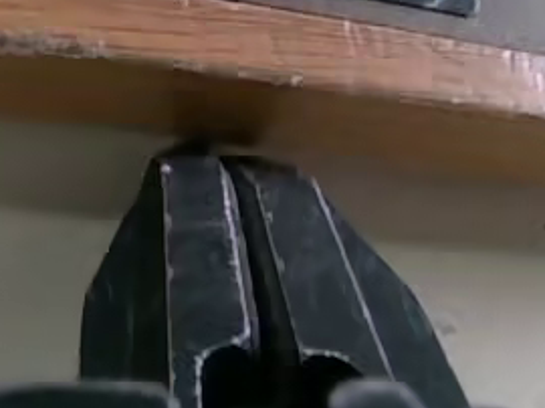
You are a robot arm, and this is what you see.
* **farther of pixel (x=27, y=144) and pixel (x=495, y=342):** pixel (x=495, y=342)
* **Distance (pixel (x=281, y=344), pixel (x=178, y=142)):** 1.8 in
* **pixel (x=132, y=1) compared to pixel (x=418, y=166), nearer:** pixel (x=132, y=1)
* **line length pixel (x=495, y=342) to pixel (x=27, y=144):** 3.1 in
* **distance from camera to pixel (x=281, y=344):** 2.7 in
